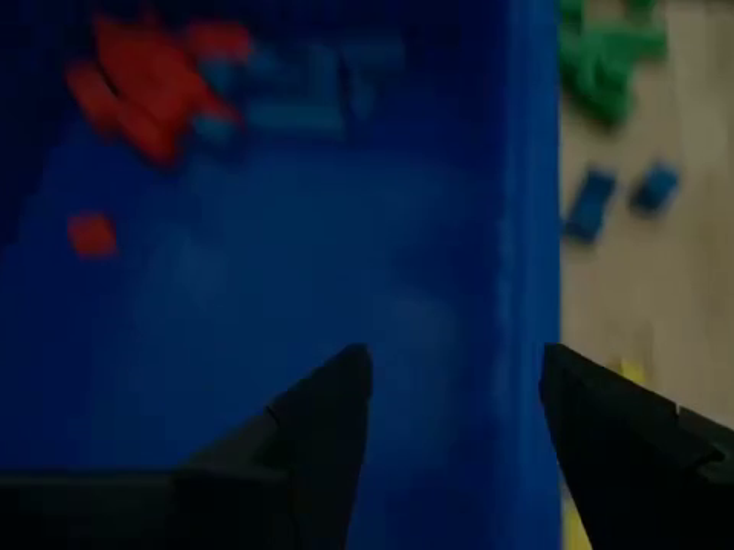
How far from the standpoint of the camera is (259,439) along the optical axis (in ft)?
0.219

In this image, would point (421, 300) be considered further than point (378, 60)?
No

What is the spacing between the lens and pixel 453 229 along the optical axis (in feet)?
1.399

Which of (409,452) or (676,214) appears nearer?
(409,452)

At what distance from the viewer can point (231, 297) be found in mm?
423

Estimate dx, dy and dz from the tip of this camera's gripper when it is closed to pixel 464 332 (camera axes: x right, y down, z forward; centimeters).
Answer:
(5.8, 2.6, 28.4)

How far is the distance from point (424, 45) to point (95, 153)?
1.073 feet

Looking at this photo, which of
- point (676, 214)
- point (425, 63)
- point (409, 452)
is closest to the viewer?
point (409, 452)

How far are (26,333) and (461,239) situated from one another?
1.192ft

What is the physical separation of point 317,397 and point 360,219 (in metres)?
0.368

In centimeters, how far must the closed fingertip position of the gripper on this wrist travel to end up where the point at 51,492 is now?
8.3

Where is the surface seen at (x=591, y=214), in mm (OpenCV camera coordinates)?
(194, -52, 412)

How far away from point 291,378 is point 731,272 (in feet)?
1.249

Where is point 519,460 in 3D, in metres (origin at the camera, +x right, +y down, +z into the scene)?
(0.054, 0.067, 0.172)

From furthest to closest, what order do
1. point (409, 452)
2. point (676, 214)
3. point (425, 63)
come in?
1. point (425, 63)
2. point (676, 214)
3. point (409, 452)

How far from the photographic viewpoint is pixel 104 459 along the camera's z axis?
380 mm

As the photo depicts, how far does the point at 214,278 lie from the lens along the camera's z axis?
1.412ft

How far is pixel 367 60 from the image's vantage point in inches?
18.57

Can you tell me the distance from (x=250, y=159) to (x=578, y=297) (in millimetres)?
319

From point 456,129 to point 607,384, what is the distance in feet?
1.360

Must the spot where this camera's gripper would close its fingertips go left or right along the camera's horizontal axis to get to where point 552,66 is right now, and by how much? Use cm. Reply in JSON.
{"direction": "right", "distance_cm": 7.1}

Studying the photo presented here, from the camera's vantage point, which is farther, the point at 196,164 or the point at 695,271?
the point at 196,164

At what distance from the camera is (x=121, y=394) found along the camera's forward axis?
398mm

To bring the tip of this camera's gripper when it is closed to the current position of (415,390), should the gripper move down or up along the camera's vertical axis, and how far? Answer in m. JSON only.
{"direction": "down", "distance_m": 0.069}

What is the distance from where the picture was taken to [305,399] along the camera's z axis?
0.254 ft

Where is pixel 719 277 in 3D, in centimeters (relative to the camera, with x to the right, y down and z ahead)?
(30.1, 0.2, 39.5)

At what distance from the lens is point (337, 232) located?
0.437 meters
